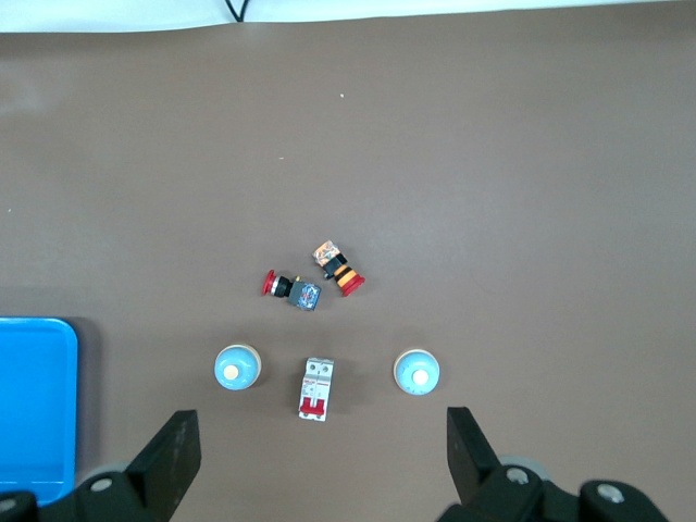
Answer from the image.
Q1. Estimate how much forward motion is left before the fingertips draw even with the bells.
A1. 39.0 centimeters

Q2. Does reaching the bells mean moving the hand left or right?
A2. left

